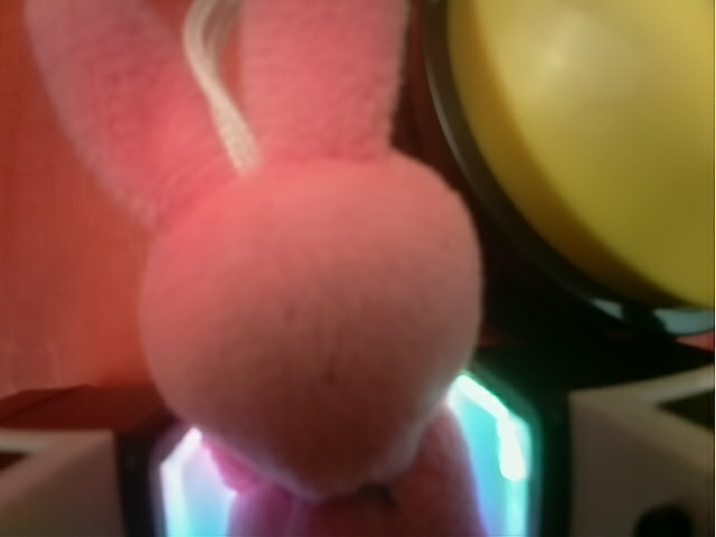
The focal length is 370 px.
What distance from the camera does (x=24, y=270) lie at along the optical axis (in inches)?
2.51

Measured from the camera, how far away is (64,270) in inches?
2.55

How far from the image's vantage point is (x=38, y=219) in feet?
0.21

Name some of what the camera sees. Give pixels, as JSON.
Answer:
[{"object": "bunny", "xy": [312, 336]}, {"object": "yellow-topped button", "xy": [605, 134]}]

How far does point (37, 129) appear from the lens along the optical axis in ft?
0.21

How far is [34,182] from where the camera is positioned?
65 mm
